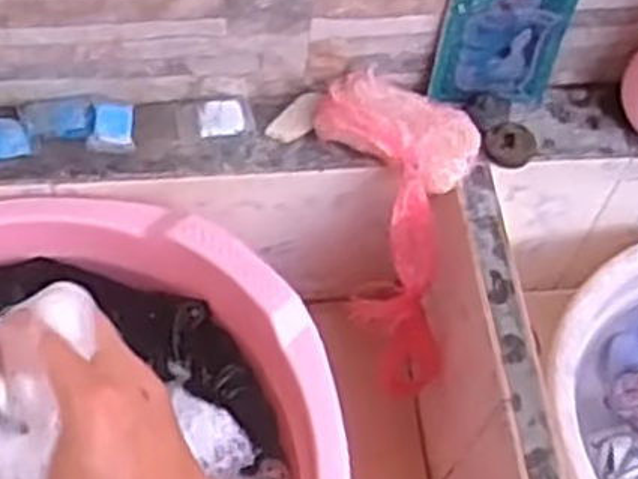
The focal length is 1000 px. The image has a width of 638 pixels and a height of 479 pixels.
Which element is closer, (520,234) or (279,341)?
(279,341)

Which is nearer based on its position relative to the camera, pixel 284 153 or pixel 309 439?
pixel 309 439

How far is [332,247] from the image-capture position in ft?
2.701

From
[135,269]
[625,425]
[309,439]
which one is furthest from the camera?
[625,425]

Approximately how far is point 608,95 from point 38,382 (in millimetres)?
577

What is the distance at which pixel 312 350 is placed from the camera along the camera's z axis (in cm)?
66.8

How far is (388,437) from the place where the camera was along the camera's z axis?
850mm

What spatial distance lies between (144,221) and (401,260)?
191mm

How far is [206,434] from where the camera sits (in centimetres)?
67.4

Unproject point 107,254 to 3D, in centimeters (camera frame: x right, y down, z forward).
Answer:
(-15.6, 1.1, 72.2)

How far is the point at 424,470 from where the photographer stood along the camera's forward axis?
83.6cm

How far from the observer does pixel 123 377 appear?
355mm

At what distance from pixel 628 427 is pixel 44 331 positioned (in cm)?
58.3

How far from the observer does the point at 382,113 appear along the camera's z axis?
730 mm

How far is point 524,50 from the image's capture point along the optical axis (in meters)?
0.750

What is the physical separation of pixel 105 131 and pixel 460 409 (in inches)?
13.33

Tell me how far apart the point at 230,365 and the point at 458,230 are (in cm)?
18.9

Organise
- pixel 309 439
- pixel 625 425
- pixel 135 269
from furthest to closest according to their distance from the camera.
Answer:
pixel 625 425 → pixel 135 269 → pixel 309 439

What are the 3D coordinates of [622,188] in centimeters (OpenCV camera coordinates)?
(23.7, -4.0, 81.0)

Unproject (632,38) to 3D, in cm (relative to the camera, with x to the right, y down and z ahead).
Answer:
(23.1, -14.9, 76.2)

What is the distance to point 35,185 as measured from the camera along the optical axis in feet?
2.352

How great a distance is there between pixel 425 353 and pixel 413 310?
43mm

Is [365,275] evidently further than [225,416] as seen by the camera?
Yes
